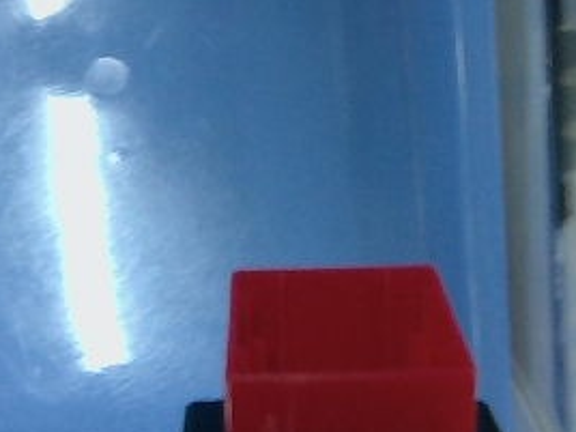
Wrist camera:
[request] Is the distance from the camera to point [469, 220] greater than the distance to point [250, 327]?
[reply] yes
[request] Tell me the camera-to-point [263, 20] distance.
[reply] 0.339 m
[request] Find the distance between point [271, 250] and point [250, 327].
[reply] 0.230 m
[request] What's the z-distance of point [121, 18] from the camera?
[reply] 0.334 m
